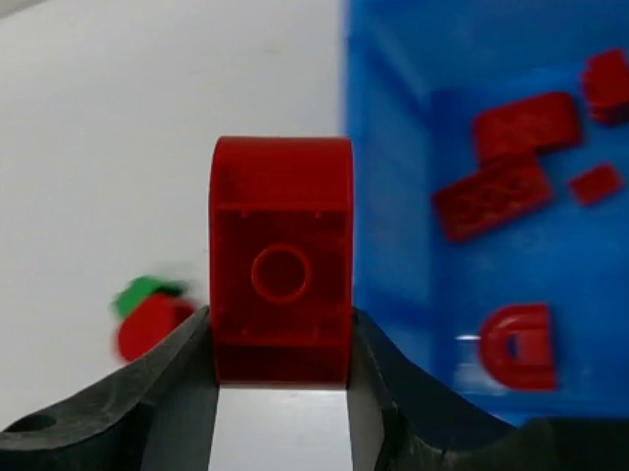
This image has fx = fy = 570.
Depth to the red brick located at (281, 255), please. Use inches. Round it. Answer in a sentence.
The estimated depth of the red brick located at (281, 255) from the camera is 5in.
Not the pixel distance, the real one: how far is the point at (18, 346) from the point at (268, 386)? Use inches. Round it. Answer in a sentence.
The estimated distance from the point at (268, 386) to the point at (18, 346) is 19in.
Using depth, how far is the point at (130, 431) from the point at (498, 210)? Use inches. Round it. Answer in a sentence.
The straight-line distance between the point at (130, 431) and the point at (498, 210) is 12in.
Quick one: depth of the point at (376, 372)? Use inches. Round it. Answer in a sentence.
The distance between the lens and the point at (376, 372) is 4in.
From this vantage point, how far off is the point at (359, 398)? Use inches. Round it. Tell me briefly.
The scene depth at the point at (359, 398) is 4in.
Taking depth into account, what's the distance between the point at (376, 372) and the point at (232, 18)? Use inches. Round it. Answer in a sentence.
distance from the point at (376, 372) to the point at (232, 18) is roughly 18in
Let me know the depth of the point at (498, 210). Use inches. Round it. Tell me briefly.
The point at (498, 210) sits 13in from the camera.
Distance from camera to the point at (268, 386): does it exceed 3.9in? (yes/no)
Yes
